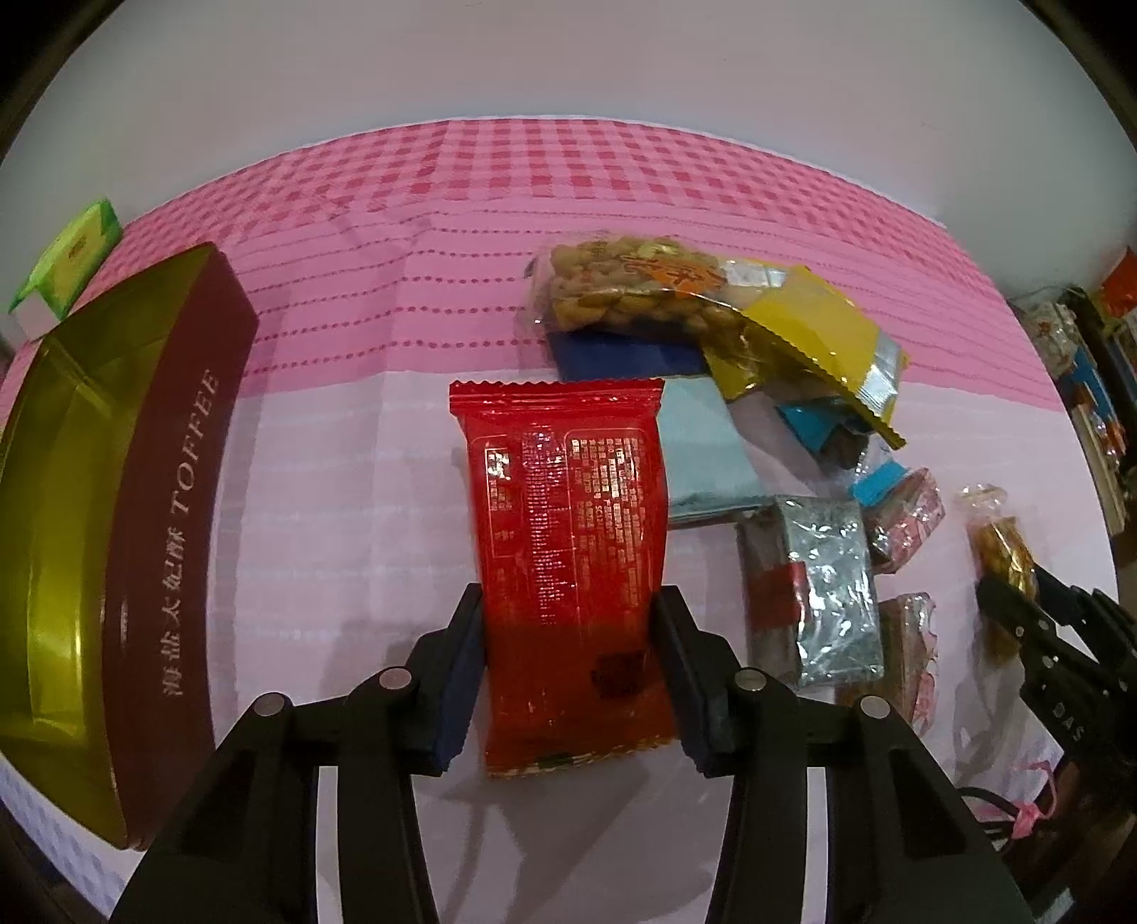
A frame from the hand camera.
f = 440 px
Does the red snack packet located at 569,511 have a width below 0.03 metres?
No
In the frame, is the red snack packet located at 569,511 to the right or to the left of the silver packet located at 823,576?
Left
Which horizontal direction does the yellow packet located at 804,334 take toward the red snack packet located at 569,511 in this image, right or left?
Left
The yellow packet located at 804,334 doesn't move. Which direction in the frame, up or down, does the silver packet located at 823,576 have to travel to reach it?
Up
